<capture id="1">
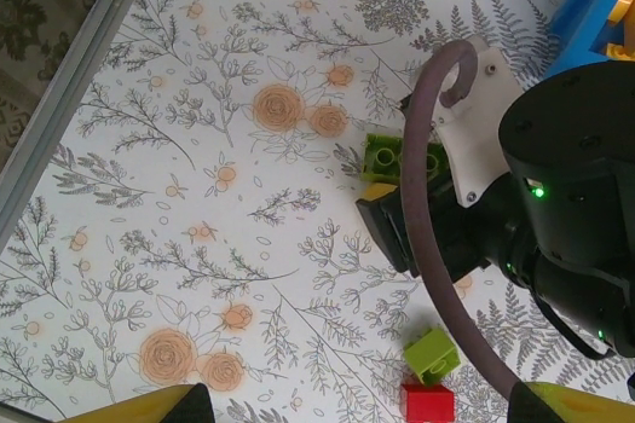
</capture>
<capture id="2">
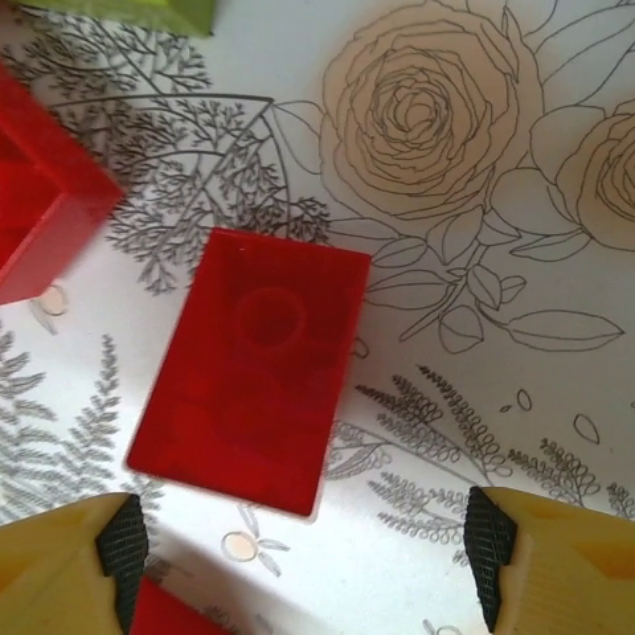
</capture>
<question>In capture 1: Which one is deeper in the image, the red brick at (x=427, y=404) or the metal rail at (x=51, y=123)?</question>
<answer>the metal rail</answer>
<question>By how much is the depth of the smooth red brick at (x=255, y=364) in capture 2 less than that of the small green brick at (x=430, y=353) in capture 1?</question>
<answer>22.0 centimeters</answer>
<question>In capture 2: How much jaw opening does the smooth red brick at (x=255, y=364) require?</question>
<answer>about 3.1 centimeters</answer>
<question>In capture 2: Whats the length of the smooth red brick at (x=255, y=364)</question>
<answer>about 4.6 centimeters</answer>
